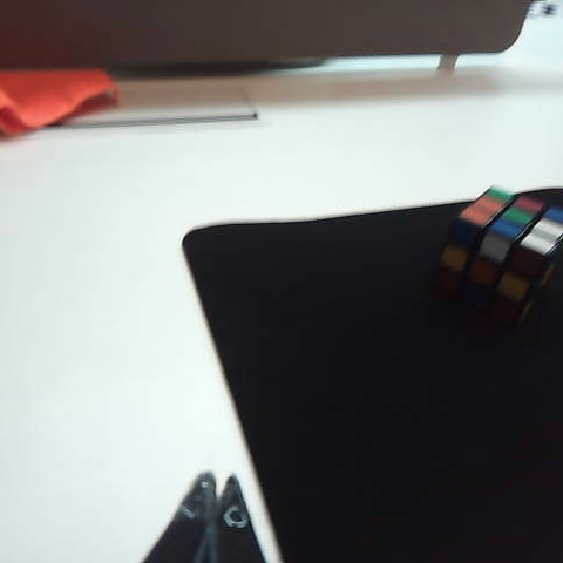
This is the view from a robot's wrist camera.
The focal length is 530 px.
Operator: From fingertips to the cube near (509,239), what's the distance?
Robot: 26.4cm
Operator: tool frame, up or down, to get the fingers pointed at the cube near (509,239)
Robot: down
